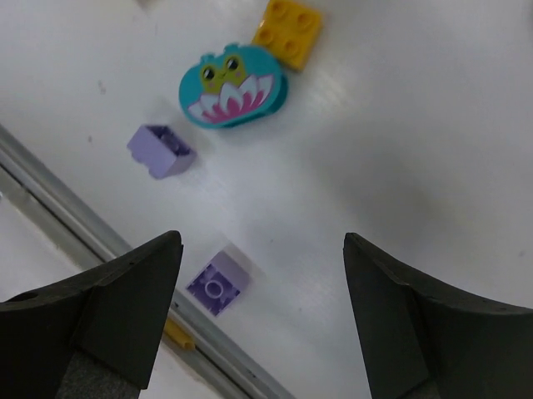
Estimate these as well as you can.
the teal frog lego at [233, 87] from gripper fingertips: 0.092 m.
